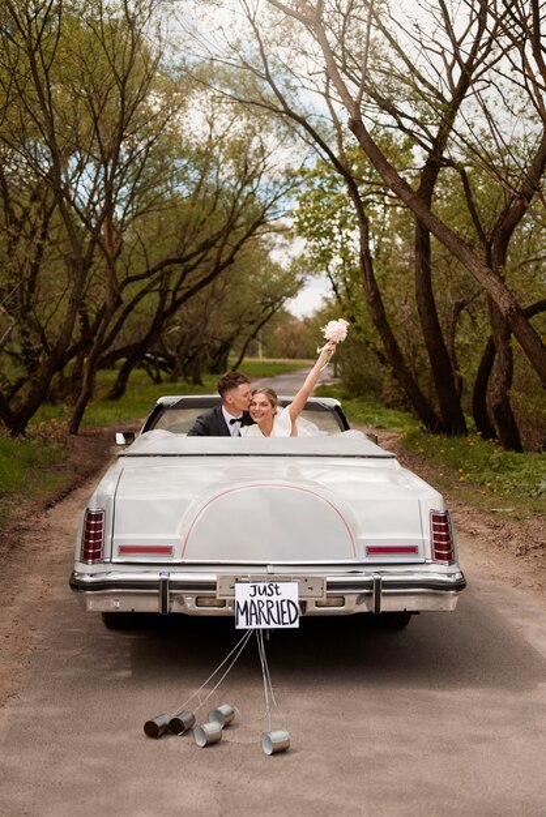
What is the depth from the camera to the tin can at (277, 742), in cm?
444.1
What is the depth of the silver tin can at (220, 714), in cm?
477.3
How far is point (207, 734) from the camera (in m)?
4.551
